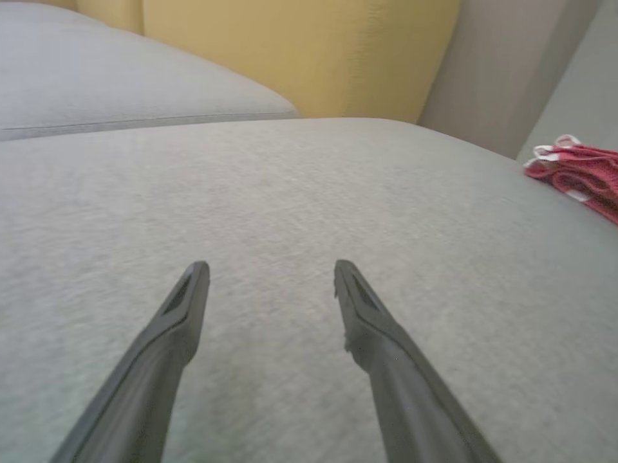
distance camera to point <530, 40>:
68 centimetres
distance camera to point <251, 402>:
9 centimetres
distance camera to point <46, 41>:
60 centimetres
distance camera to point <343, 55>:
61 centimetres
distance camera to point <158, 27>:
112 centimetres
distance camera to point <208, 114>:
50 centimetres
